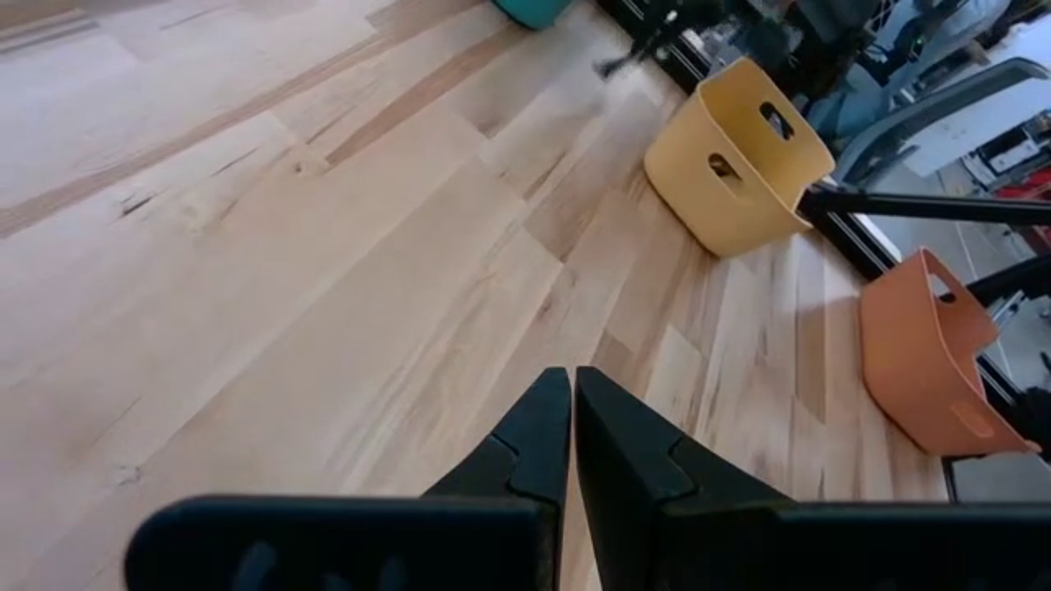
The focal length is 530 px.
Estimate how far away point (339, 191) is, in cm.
27.4
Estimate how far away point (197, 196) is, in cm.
23.0
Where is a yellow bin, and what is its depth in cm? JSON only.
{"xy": [739, 156], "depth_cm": 40.2}
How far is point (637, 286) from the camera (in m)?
0.382
